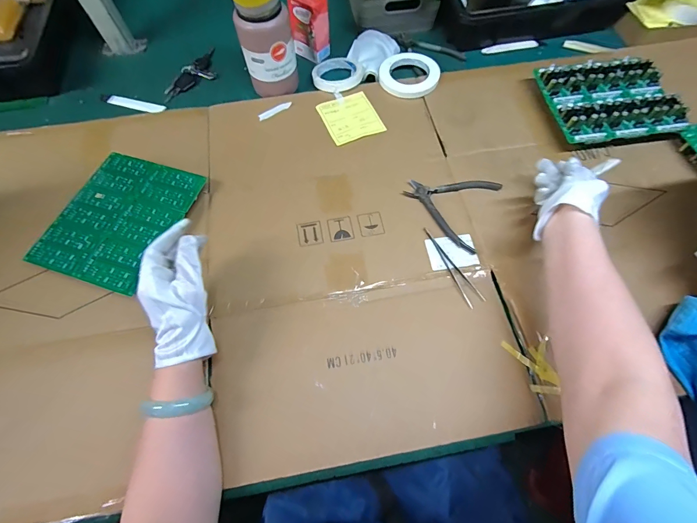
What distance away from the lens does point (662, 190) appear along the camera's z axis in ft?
1.744

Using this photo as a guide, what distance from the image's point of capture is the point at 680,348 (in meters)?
0.420

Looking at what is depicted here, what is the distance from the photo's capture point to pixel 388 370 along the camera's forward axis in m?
0.424

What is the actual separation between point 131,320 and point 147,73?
0.557m

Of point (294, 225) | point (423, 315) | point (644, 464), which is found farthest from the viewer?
point (294, 225)

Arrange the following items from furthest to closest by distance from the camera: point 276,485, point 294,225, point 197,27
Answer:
point 197,27 > point 294,225 > point 276,485

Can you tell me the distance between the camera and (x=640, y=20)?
671 mm

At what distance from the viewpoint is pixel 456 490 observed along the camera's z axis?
0.432 meters

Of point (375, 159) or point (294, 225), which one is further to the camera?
point (375, 159)

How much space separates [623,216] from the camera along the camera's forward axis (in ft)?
1.683

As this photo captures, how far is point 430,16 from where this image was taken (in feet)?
2.254

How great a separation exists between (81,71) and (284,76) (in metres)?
0.462

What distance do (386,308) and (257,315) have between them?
17.5cm

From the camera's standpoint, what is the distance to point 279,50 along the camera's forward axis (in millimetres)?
574

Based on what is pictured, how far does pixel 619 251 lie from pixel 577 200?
162 millimetres

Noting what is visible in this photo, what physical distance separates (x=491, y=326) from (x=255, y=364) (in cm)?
31.1

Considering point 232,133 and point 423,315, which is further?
point 232,133

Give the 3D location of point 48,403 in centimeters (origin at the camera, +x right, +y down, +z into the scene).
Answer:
(-38.8, 18.4, 43.1)

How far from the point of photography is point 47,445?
422 millimetres

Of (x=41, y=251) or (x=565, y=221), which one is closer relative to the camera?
(x=565, y=221)

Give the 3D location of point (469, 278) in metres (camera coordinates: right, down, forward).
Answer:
(0.173, 0.024, 0.475)

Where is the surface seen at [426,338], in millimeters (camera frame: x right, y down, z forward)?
(104, 102, 442)

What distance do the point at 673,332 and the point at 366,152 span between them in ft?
1.604
